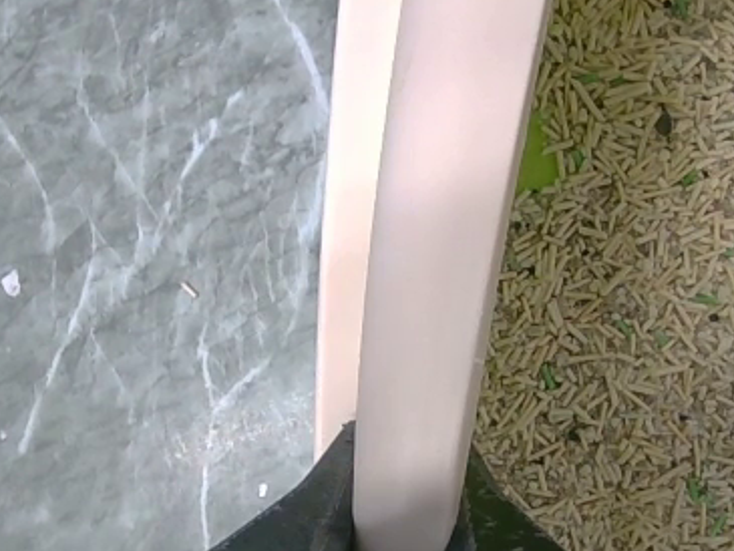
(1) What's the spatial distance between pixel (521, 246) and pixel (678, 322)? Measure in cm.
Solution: 4.9 centimeters
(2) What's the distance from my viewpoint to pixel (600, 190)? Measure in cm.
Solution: 21.5 centimeters
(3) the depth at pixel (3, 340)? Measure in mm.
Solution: 333 millimeters
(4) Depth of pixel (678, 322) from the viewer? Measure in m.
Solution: 0.211 meters
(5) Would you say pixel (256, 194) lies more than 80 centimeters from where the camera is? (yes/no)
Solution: no
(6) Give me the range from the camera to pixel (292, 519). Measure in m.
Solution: 0.095 meters
